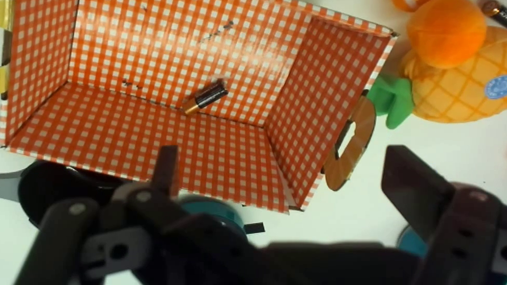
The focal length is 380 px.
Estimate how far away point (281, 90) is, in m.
0.39
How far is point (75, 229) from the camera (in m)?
0.10
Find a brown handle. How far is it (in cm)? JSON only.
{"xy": [362, 133], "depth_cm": 27.7}
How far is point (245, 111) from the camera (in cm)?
40.5
